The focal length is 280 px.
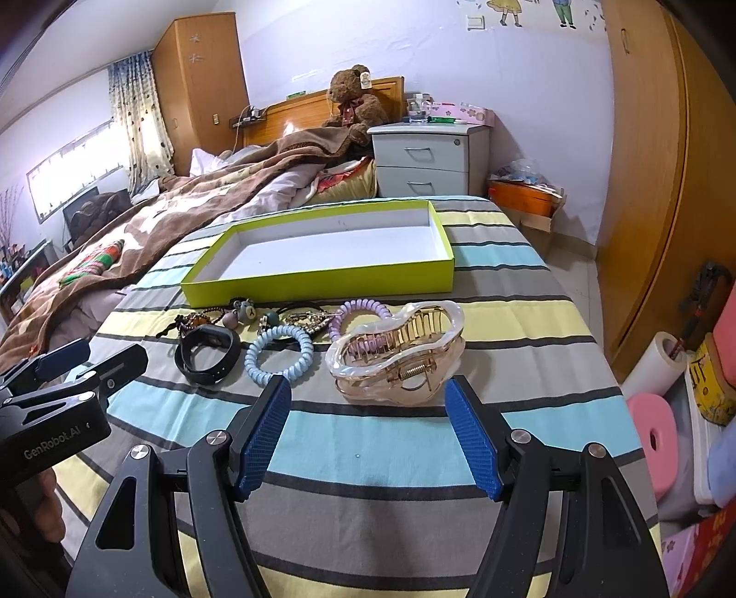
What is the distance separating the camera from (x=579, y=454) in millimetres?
62

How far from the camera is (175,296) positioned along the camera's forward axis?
0.992ft

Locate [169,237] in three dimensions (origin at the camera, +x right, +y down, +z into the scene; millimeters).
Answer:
(-543, -199, 626)

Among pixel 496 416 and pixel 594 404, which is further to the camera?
pixel 594 404

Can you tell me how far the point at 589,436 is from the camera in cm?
12.1

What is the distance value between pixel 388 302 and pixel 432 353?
0.094m

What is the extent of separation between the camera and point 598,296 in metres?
0.896

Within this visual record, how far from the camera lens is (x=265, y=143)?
1.830 m

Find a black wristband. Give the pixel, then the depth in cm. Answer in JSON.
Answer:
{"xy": [207, 354], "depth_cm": 22.1}

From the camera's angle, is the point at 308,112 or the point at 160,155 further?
the point at 160,155

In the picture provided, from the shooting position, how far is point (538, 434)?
134 millimetres

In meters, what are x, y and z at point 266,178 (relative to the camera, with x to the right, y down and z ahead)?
(-0.330, -0.434, 0.828)

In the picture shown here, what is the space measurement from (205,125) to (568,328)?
2464 millimetres

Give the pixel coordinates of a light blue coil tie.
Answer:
(279, 354)

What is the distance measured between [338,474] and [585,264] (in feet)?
4.844

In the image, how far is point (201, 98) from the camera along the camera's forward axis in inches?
57.14

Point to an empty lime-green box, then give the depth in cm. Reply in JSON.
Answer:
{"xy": [322, 278], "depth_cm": 24.1}

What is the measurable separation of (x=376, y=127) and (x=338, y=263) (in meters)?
0.944

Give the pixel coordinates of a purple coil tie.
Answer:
(361, 306)

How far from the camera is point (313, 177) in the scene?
3.205ft

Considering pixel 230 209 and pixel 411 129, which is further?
pixel 411 129

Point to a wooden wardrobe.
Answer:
(653, 184)
